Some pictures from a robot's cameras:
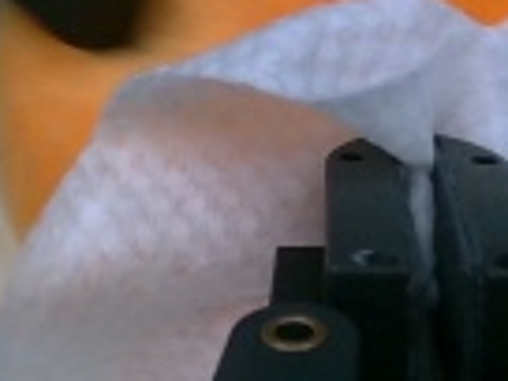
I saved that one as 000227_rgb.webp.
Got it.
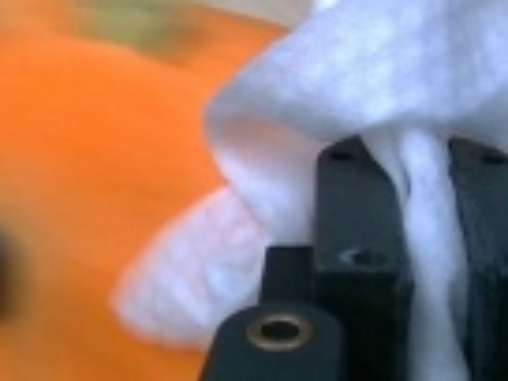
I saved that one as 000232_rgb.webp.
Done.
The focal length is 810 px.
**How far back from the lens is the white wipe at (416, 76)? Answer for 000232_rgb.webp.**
~0.094 meters

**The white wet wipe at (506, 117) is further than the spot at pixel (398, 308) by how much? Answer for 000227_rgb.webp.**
~0.041 meters

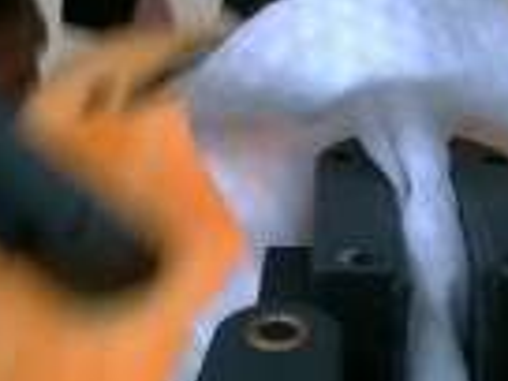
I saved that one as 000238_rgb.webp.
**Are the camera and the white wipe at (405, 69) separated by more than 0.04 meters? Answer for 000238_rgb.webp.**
yes

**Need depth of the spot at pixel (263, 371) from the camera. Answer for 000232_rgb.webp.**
~0.063 meters

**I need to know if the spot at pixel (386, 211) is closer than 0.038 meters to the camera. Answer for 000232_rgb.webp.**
no

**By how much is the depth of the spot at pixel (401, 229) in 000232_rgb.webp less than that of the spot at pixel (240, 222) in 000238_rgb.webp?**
0.030 meters

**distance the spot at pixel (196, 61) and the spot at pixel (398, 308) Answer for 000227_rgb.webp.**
~0.052 meters

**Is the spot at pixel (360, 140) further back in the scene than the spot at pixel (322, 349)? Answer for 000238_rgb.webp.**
yes

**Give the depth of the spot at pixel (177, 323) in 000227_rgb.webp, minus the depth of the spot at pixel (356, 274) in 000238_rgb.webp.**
0.039 meters

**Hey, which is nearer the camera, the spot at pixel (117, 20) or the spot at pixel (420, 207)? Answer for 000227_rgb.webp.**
the spot at pixel (420, 207)

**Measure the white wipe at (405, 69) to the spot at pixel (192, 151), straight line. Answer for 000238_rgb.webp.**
~0.042 meters

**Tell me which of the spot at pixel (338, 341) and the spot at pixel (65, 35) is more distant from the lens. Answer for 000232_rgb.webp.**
the spot at pixel (65, 35)

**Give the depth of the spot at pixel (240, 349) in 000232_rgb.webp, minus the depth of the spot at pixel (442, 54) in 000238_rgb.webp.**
-0.027 meters

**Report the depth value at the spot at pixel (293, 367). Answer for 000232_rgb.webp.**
~0.063 meters

